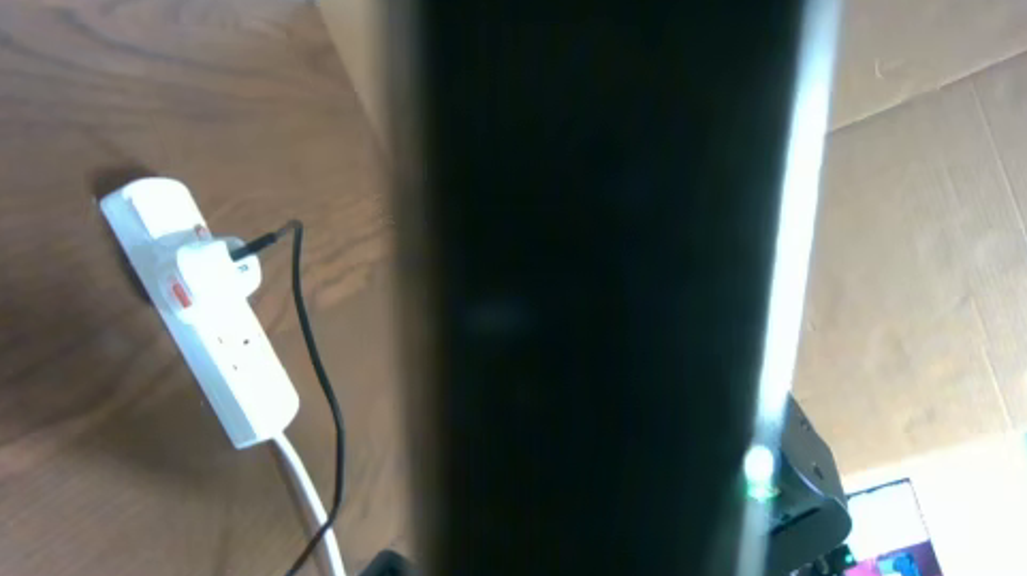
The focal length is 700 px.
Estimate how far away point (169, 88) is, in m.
0.579
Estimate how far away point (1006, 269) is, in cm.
74.5
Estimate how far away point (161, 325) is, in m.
0.486
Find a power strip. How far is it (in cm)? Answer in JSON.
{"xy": [201, 284], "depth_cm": 46.7}
